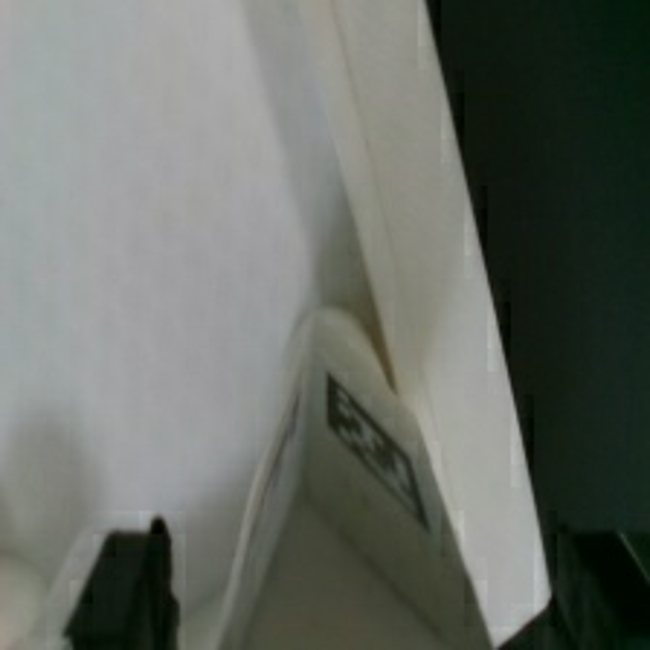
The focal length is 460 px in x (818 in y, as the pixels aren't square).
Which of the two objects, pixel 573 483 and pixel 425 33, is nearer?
pixel 425 33

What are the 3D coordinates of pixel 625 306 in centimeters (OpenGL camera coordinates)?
(9.6, 0.3, -14.9)

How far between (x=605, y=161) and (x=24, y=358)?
0.613ft

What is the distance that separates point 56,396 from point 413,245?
0.380 ft

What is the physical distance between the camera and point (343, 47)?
114 mm

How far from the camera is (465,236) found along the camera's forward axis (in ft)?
0.39

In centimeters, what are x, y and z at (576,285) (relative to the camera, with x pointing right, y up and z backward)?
(7.9, 0.6, -14.8)

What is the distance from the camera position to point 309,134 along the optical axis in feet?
0.46

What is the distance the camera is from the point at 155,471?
151 millimetres

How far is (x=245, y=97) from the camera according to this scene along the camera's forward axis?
14.0 centimetres

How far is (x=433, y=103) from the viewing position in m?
0.12

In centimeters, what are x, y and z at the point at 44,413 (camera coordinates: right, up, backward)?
(-9.2, -1.7, -14.8)

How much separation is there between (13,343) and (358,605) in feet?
0.44

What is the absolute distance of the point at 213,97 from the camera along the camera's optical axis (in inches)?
5.51

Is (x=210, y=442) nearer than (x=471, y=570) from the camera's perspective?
No

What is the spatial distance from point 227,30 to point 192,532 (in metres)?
0.09

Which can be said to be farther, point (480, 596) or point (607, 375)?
point (607, 375)

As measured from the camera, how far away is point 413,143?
0.12 metres

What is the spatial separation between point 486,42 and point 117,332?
0.12 meters

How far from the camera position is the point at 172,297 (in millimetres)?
145

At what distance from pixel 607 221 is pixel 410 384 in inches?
2.97
